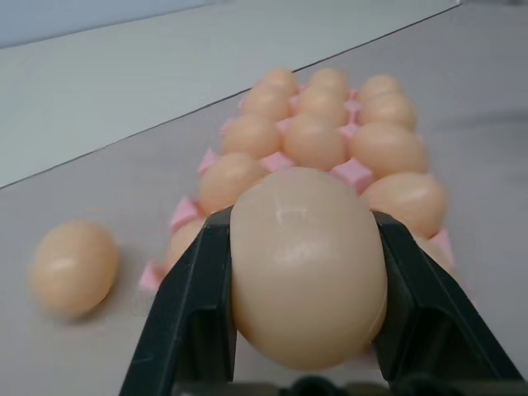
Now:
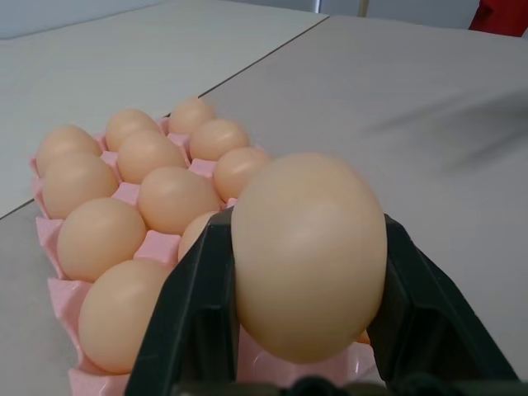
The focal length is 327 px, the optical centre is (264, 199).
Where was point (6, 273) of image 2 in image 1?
[133, 167]
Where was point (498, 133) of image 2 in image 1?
out of view
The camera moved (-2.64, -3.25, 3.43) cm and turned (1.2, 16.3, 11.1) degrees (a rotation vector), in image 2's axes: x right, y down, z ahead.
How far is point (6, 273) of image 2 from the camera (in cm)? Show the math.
Same point in image 1: (133, 167)
Lens distortion: small
With the camera's turn undone = (133, 167) rotated by (-1.2, -16.3, -11.1) degrees = (4, 209)
Disparity in y = 209 - 273 = -64 px
Pixels from centre = 209 - 199 = 10 px
Depth = (focal length * move down - pixels from centre * move ahead) / disparity = (327 * (-3.25) - 10 * 3.43) / (-64) = (-1062.75 - 34.3) / (-64) = -1097.05 / (-64) = 17.1 cm
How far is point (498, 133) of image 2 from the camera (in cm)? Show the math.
Same point in image 1: out of view, so can't triangulate
Estimated depth: about 30.2 cm
